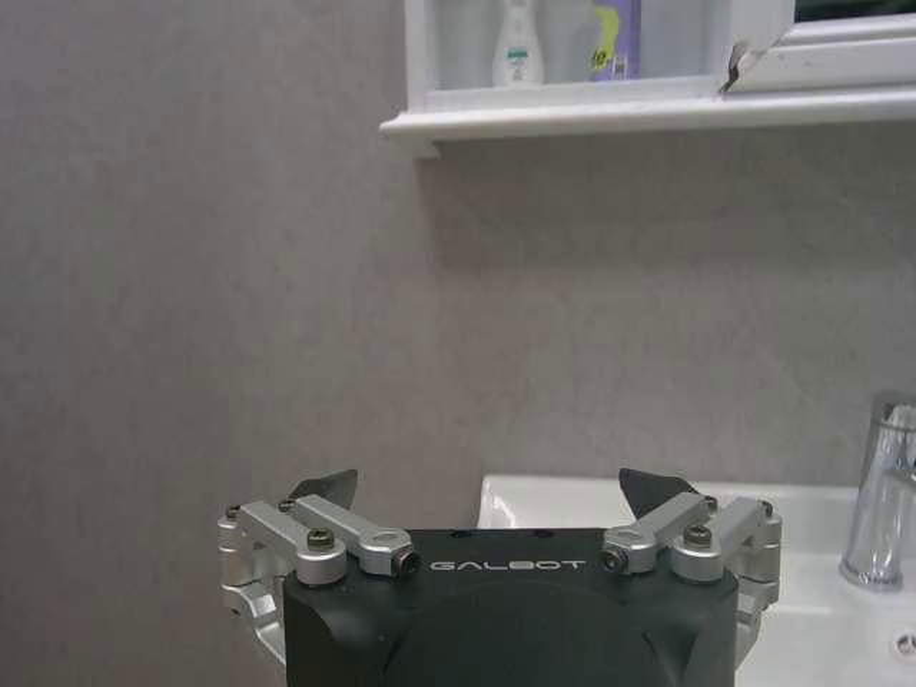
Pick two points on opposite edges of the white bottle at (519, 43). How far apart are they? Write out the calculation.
True size ≈ 3.7 cm
Opposite edges: (498, 43), (538, 43)
Size in pixels = 538 − 498 = 40 px
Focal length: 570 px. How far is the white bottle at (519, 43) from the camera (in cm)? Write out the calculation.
Depth = focal length × true size / size in pixels = 570 × 3.7 / 40 = 52.7 cm
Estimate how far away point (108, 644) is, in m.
0.80
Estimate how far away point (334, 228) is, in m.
0.64
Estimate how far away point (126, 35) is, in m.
0.62
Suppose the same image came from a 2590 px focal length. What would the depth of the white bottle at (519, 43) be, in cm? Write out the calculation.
Depth = focal length × true size / size in pixels = 2590 × 3.7 / 40 = 239.6 cm
